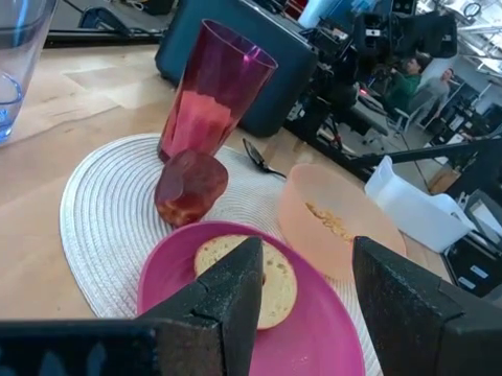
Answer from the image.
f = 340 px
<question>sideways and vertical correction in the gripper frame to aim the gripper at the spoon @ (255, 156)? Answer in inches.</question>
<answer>1.9 in left and 3.0 in down</answer>
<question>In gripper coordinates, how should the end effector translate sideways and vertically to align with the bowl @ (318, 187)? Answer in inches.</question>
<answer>1.9 in right and 4.4 in down</answer>
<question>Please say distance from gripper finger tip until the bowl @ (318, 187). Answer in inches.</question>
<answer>About 15.7 in</answer>
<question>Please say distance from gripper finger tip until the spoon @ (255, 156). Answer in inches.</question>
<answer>About 17.1 in</answer>
